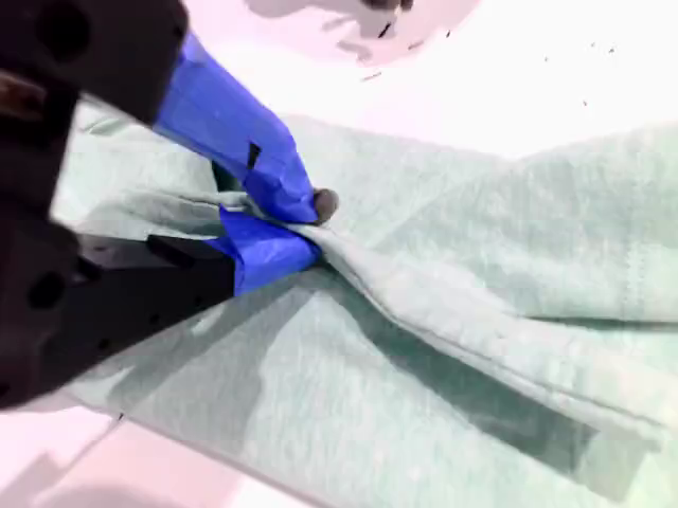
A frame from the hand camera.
the spot at (180, 483) depth value = 130 mm
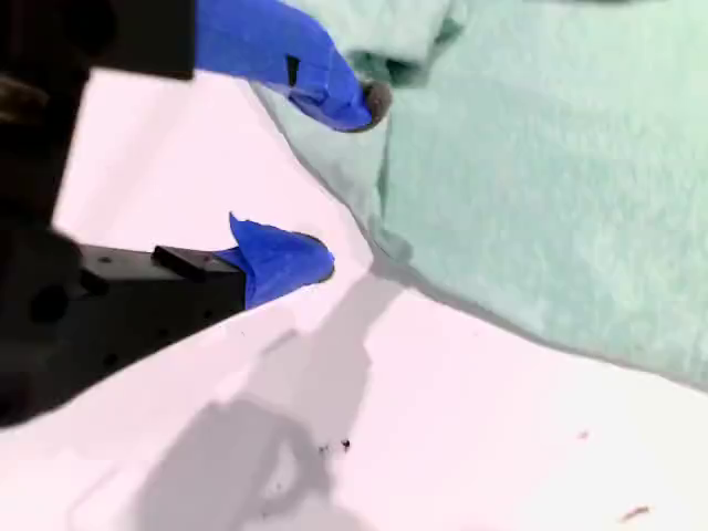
the spot at (288, 308) depth value = 177 mm
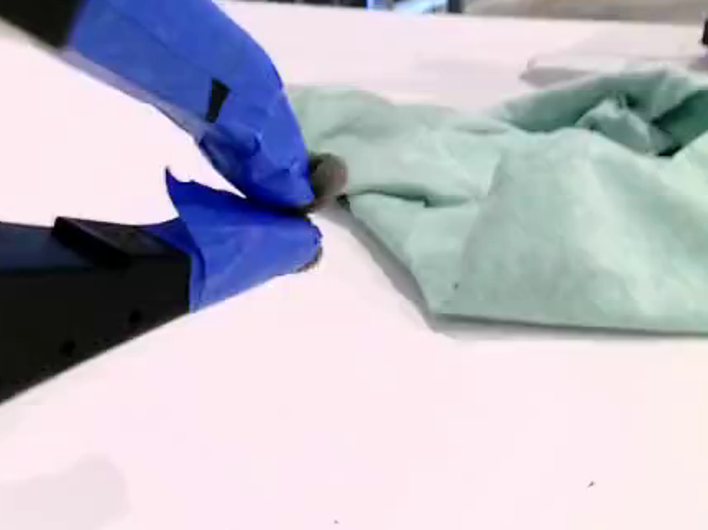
the spot at (523, 363) depth value = 165 mm
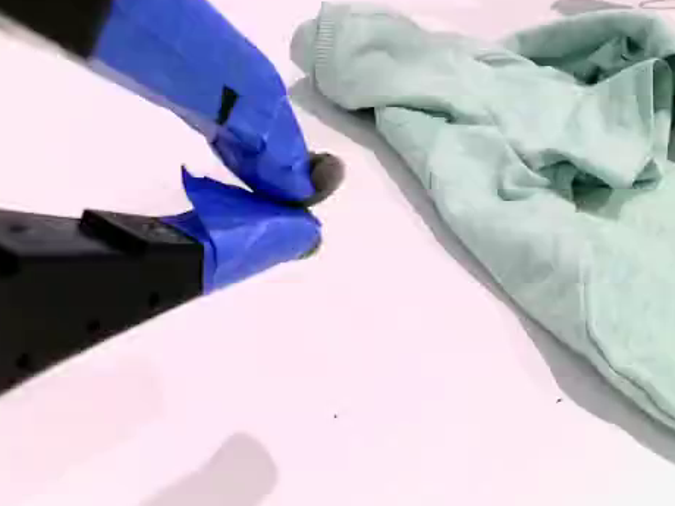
the spot at (457, 474) depth value = 119 mm
